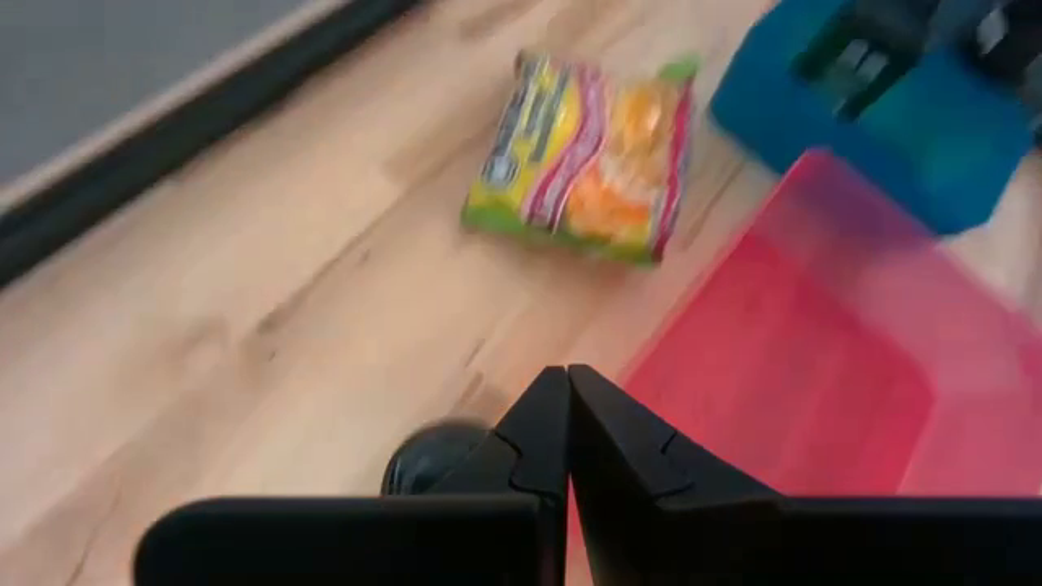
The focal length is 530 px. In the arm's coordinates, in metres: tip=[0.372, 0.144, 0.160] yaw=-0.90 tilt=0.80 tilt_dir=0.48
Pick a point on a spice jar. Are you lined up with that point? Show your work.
Spice jar: pixel (435, 461)
Where the gripper would land if lowered vertically: (481, 480)
Offset right in the picture ~ -0.026 m
Offset up in the picture ~ -0.005 m, ignoring height (the point only appears above the landing spot because of the viewpoint)
Picture right, in the arm's axes = (cos(yaw), sin(yaw)) = (cos(-0.90), sin(-0.90)) = (0.622, -0.783)
Picture up, in the arm's axes = (-sin(yaw), cos(yaw)) = (0.783, 0.622)
Move = offset right * picture right + offset up * picture up = -0.026 * (0.622, -0.783) + (-0.005) * (0.783, 0.622) = (-0.020, 0.017) m
Target = tip + move = (0.372, 0.144) + (-0.020, 0.017) = (0.352, 0.161) m
Length of the move = sqrt((-0.020)**2 + 0.017**2) = 0.026 m
Lined up (within 0.02 m)? 0.026 >= 0.02, so no
